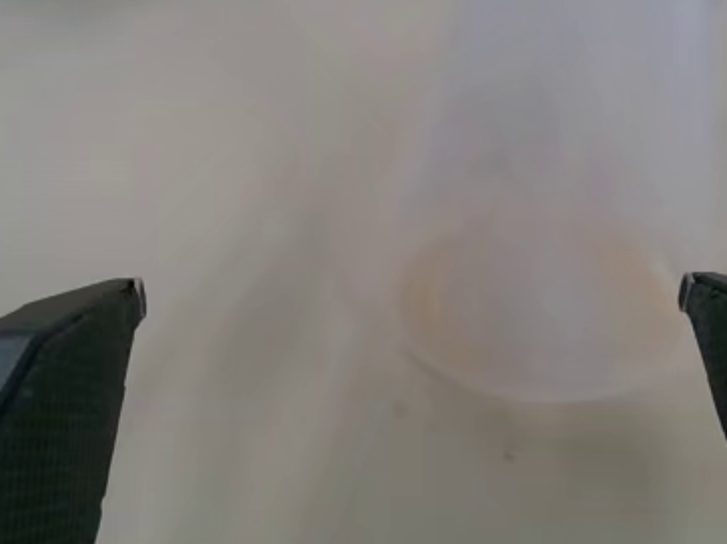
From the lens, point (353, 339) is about 217 mm away.
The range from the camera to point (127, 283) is 101 mm.
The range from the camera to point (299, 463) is 188 mm.
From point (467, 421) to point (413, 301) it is 44 mm.
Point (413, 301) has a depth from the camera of 227 mm.
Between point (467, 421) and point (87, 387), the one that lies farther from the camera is point (467, 421).
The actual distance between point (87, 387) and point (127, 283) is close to 20 mm.
